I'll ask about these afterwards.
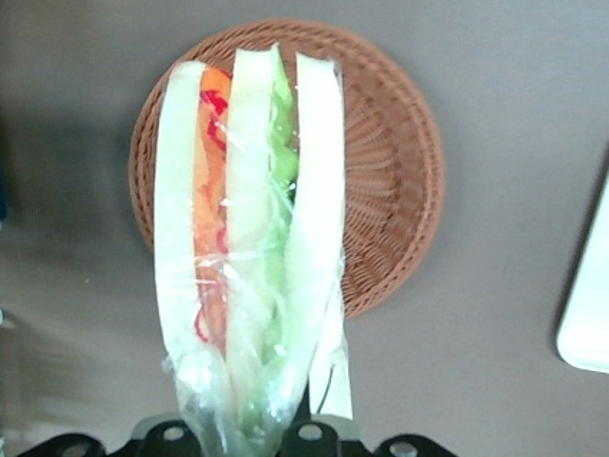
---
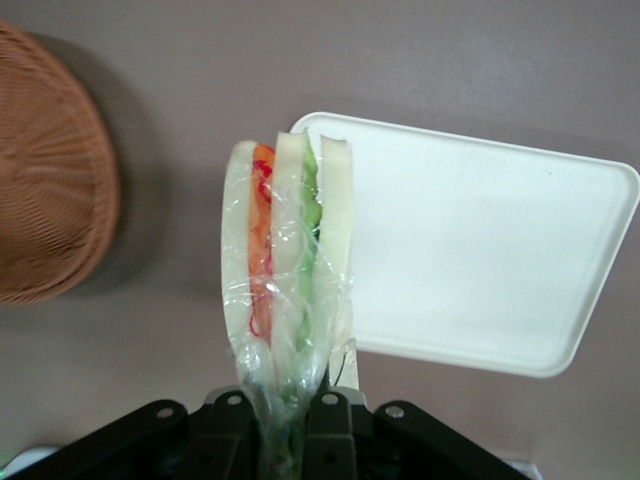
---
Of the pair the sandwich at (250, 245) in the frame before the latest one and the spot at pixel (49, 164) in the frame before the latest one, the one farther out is the spot at pixel (49, 164) in the frame before the latest one.
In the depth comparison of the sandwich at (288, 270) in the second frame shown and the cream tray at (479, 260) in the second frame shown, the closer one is the sandwich.
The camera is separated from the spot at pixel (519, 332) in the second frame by 47cm.
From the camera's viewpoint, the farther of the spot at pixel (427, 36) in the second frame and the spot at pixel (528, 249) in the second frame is the spot at pixel (528, 249) in the second frame.
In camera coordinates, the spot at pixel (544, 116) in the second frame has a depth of 39cm.
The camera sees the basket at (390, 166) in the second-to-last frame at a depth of 55cm.
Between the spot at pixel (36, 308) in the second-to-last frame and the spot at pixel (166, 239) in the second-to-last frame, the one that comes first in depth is the spot at pixel (166, 239) in the second-to-last frame.
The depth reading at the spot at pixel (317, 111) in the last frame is 40cm.
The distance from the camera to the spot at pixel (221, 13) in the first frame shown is 52cm.
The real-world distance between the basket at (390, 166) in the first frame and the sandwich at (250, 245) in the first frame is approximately 43cm.
